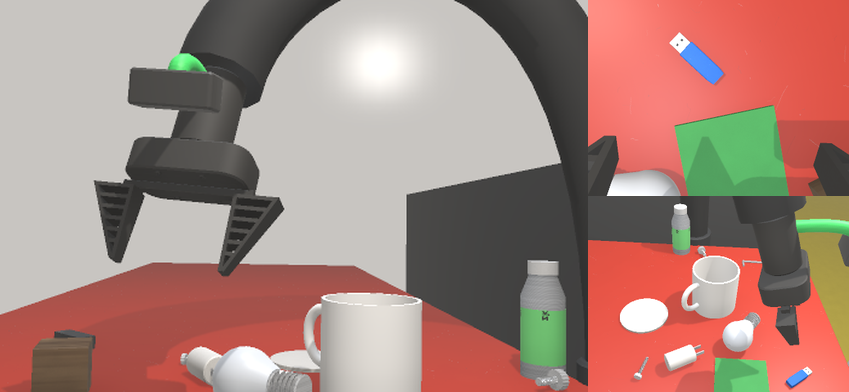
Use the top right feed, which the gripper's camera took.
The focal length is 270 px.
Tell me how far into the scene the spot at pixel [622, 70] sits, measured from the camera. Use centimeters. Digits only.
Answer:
21.0
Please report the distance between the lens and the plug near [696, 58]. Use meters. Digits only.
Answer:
0.211
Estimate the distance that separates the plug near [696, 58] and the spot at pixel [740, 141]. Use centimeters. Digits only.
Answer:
7.9
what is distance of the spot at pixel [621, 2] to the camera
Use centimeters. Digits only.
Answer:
20.2
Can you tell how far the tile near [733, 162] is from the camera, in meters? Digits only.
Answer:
0.235
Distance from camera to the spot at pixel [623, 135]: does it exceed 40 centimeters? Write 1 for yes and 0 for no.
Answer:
0
